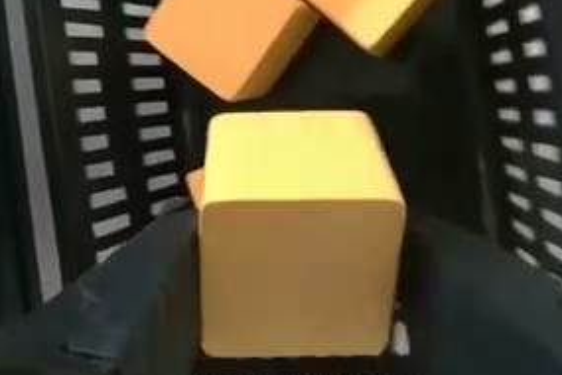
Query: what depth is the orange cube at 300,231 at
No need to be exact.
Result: The orange cube at 300,231 sits about 0.09 metres away.
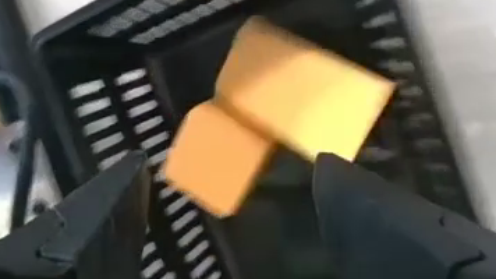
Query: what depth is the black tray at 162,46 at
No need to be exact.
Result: The black tray at 162,46 sits about 0.18 metres away.
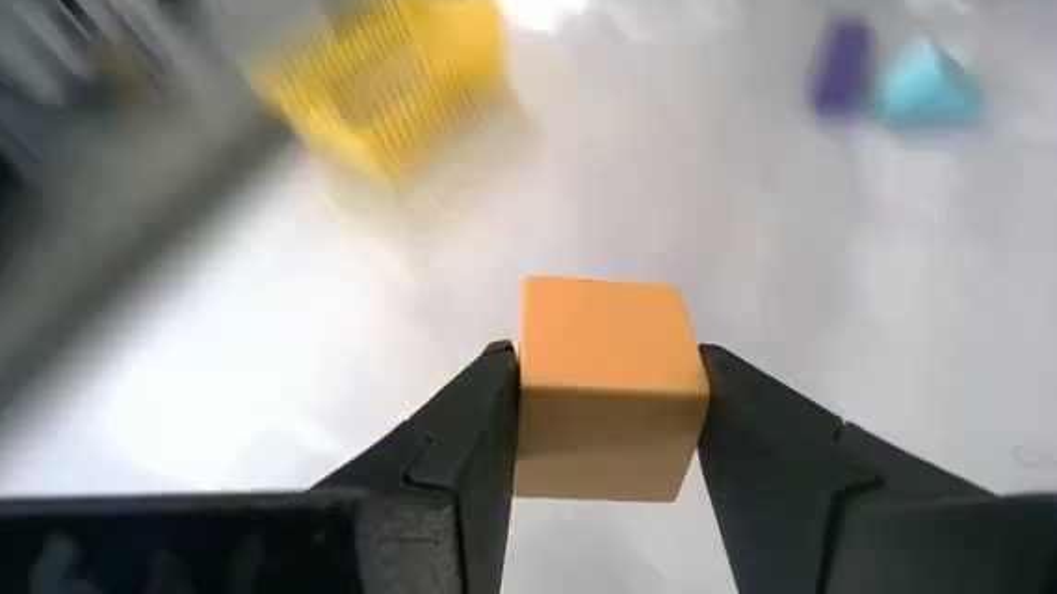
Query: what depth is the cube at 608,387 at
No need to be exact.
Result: The cube at 608,387 sits about 0.09 metres away.
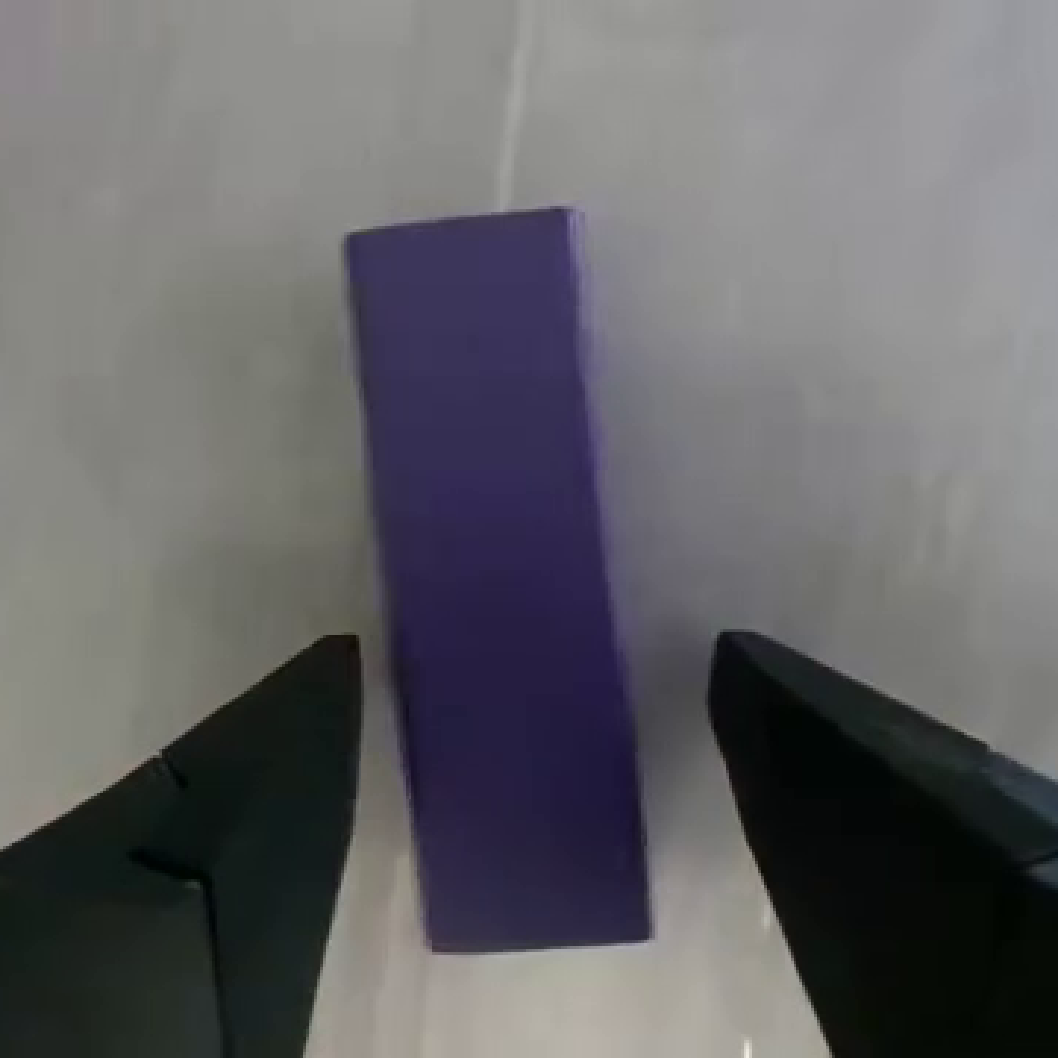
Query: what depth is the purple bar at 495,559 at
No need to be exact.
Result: The purple bar at 495,559 sits about 0.09 metres away.
